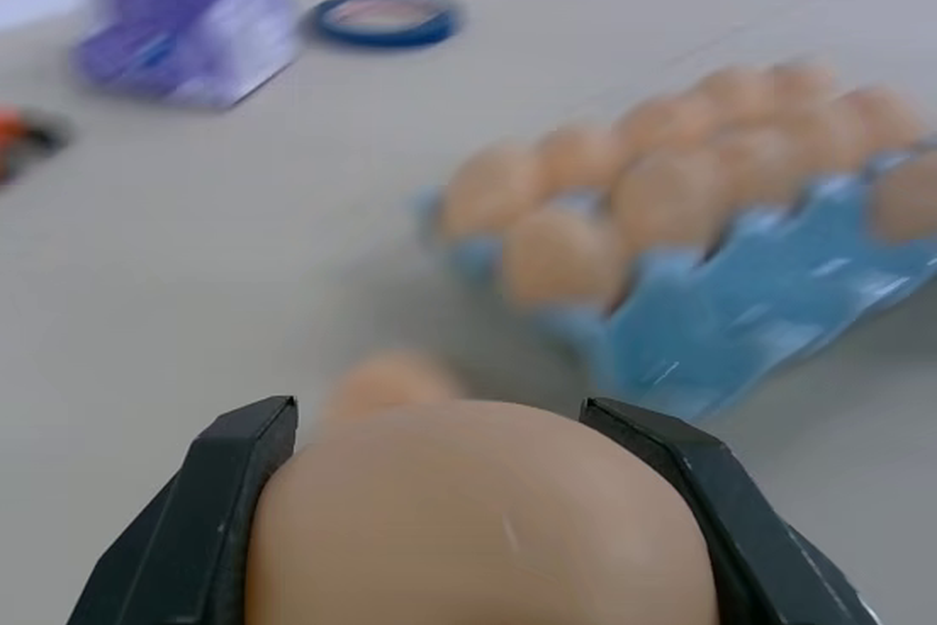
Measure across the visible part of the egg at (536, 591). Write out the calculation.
True size ≈ 4.5 cm
Edges: (246, 591), (715, 591)
Size in pixels = 715 - 246 = 469 px
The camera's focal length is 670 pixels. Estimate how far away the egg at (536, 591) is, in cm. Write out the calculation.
Depth = focal length × true size / size in pixels = 670 × 4.5 / 469 = 6.4 cm
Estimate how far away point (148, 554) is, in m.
0.06
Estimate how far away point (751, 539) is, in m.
0.06
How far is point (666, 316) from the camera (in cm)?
22.0
